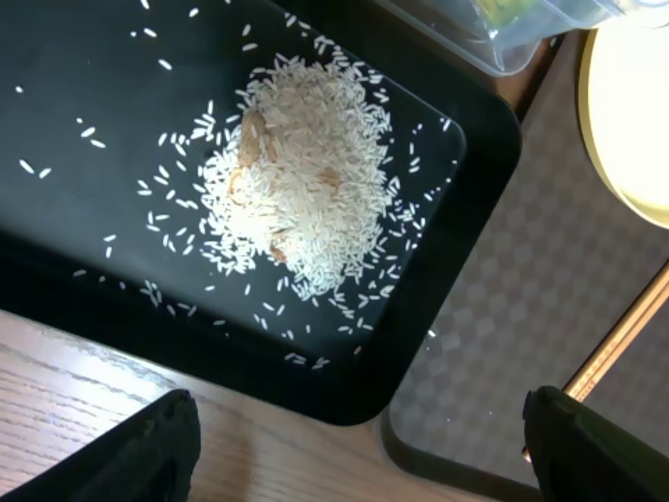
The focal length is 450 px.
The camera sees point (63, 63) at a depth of 8.4 in.
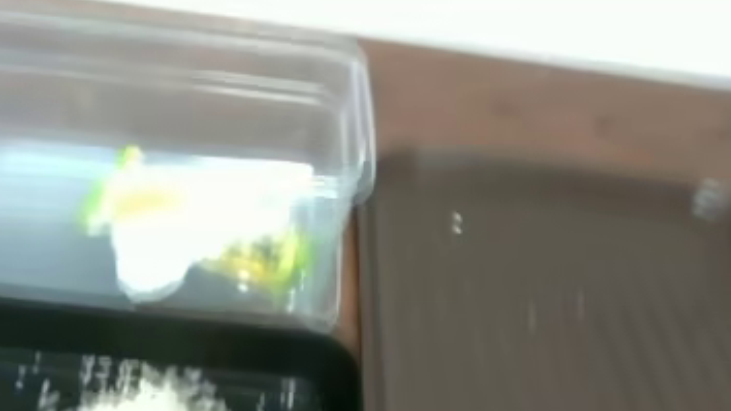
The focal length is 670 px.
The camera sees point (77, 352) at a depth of 12.7 in.
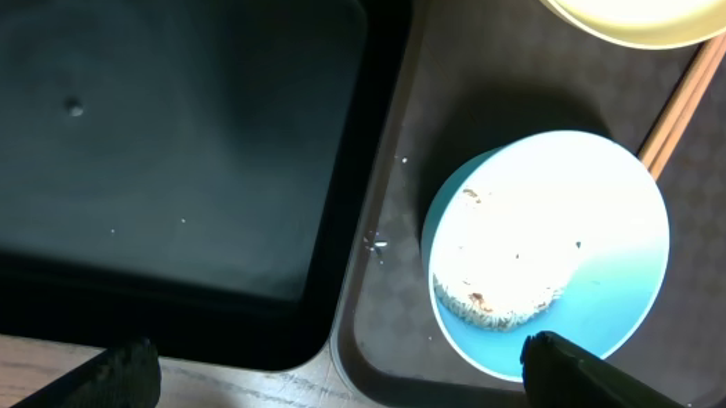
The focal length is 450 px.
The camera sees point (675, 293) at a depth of 11.4 in.
